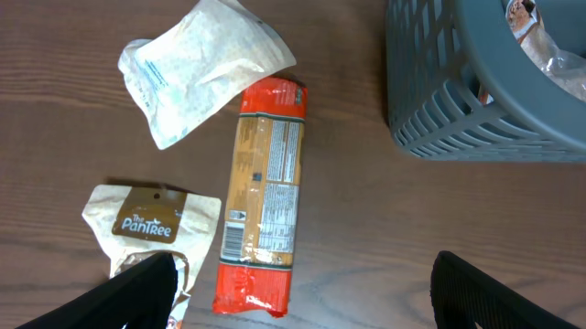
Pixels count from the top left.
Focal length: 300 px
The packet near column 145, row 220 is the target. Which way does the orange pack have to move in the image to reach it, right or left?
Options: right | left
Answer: left
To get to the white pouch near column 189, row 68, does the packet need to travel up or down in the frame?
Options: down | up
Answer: up
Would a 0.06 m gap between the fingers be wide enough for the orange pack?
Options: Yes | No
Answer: No
